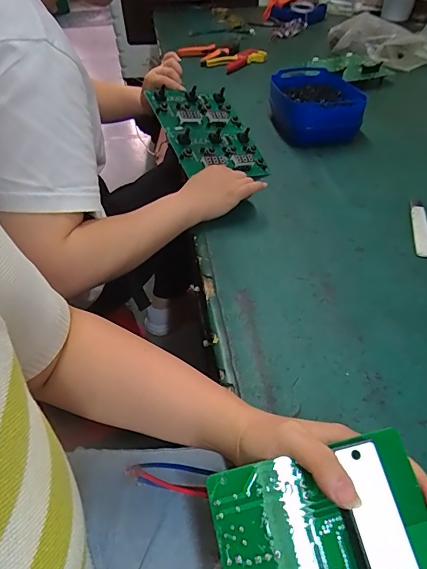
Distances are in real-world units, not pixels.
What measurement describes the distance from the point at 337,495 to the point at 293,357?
19.4cm

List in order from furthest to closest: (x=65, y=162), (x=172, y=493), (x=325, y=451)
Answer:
1. (x=65, y=162)
2. (x=172, y=493)
3. (x=325, y=451)

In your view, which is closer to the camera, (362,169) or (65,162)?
(65,162)

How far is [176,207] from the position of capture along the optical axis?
0.55m

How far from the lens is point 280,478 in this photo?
0.910 ft

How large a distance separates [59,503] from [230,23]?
1.58m

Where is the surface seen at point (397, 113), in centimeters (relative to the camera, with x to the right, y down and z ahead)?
(43.6, -40.7, 94.6)

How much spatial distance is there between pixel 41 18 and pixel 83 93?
0.262 ft

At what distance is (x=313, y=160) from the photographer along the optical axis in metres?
0.74

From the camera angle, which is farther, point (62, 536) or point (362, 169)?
point (362, 169)

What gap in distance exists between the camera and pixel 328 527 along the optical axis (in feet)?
0.88

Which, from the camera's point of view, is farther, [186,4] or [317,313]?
[186,4]

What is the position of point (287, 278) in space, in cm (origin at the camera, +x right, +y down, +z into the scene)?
(9.7, -0.9, 52.8)

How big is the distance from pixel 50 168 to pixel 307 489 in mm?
392

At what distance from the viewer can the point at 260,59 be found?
3.768 ft

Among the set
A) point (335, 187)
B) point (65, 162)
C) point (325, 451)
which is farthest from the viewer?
point (335, 187)

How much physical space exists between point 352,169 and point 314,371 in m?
0.45

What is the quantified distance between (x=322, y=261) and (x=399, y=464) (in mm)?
302

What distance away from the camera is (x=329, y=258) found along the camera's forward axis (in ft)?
1.80

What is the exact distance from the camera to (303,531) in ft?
0.88

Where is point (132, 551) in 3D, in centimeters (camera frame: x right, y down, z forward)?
(-7.5, 24.9, 38.6)

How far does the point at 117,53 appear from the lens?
76.65 inches

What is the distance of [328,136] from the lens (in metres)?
0.76
